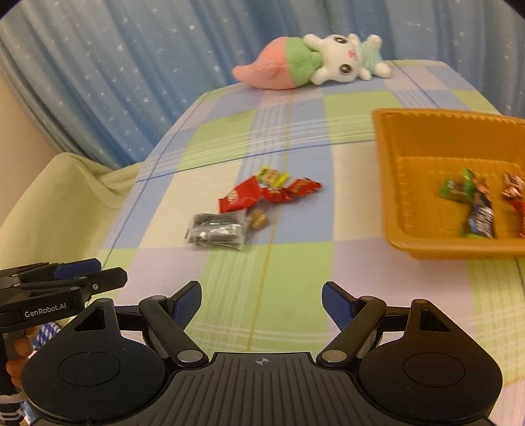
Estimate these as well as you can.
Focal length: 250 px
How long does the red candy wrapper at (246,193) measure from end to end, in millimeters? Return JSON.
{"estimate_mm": 63}
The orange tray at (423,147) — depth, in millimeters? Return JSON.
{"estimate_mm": 268}
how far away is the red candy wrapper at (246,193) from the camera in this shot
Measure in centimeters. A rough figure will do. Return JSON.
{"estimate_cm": 31}
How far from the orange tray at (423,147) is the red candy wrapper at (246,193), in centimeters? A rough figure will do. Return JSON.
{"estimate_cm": 25}
